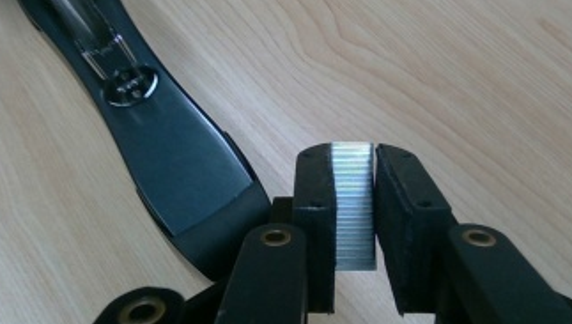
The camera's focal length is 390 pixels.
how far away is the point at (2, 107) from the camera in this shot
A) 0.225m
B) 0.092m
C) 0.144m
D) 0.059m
A
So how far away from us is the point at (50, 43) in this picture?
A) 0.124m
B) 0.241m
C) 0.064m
B
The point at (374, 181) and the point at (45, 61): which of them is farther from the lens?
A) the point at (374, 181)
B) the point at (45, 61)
B
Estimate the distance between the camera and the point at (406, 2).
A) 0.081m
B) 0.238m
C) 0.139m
B
